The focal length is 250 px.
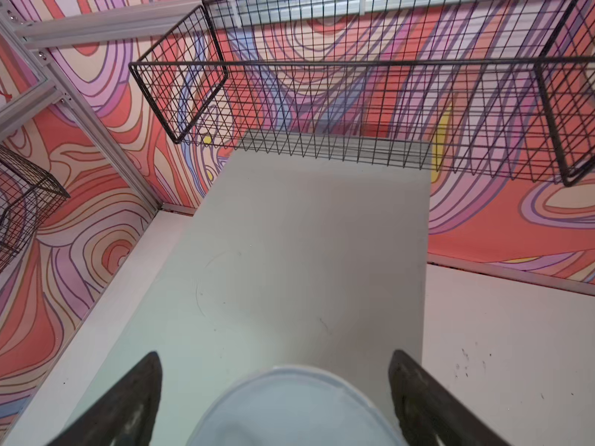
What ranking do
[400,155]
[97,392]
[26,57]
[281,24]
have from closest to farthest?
[97,392]
[400,155]
[281,24]
[26,57]

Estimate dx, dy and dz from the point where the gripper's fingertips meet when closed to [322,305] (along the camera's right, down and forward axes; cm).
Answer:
(2.8, 0.5, 8.9)

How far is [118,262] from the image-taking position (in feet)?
2.317

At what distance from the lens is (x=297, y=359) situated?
165 mm

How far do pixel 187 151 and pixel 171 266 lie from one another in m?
0.446

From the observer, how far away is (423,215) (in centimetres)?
21.3

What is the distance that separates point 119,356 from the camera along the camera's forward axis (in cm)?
17.6

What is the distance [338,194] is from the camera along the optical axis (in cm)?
23.6

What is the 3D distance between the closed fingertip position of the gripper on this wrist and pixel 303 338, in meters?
0.082

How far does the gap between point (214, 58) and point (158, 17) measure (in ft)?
0.299

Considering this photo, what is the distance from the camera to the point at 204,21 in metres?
0.311

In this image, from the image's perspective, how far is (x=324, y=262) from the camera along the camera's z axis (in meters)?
0.200

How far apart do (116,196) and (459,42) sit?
2.644ft

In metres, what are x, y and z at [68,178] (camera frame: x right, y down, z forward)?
(-0.555, -0.101, 0.548)

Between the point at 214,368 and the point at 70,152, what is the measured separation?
0.668 meters

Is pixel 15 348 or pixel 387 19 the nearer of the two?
pixel 387 19

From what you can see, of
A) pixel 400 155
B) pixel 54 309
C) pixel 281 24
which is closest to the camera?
pixel 400 155

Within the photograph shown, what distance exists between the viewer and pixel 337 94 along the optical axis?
1.294ft

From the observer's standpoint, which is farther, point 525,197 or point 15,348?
point 15,348

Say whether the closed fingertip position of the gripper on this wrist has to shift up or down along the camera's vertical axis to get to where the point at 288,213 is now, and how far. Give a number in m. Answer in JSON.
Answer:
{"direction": "up", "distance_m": 0.058}

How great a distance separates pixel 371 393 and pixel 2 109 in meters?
0.726

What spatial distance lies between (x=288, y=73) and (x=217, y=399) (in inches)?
15.73

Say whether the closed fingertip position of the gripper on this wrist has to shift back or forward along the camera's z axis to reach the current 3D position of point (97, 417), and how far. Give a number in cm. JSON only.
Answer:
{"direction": "back", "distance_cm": 3.4}

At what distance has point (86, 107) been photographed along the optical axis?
0.540 m

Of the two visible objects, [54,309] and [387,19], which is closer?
[387,19]

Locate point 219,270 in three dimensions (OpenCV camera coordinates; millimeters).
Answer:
(-68, 38, 207)

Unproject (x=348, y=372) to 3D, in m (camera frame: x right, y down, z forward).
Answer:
(0.030, 0.087, 0.158)
